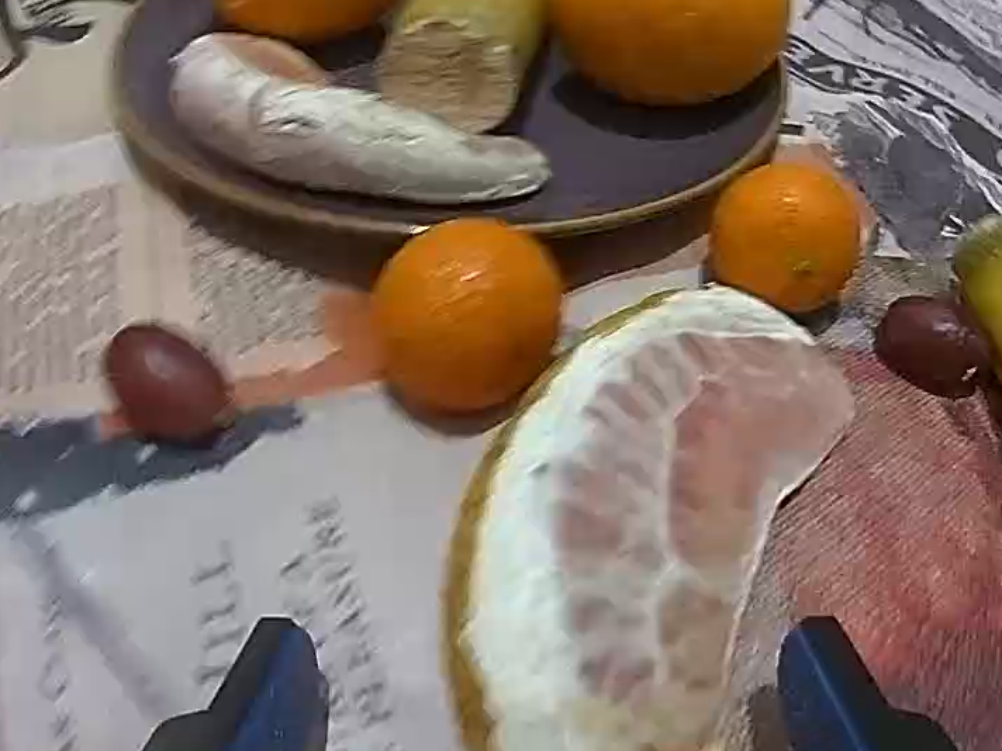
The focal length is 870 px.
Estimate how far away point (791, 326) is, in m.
0.18
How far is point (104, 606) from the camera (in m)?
0.13
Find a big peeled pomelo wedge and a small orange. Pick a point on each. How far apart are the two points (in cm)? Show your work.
Big peeled pomelo wedge: at (617, 511), depth: about 13.6 cm
Small orange: at (467, 294), depth: about 15.5 cm
Difference in the image plane: about 4.5 cm
Depth difference = 15.5 - 13.6 = 1.9 cm
Distance = sqrt(difference in the image plane^2 + depth difference^2) = sqrt(4.5^2 + 1.9^2) = 4.9 cm
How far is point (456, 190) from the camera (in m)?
0.19
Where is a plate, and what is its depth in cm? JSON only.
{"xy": [624, 162], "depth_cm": 21.5}
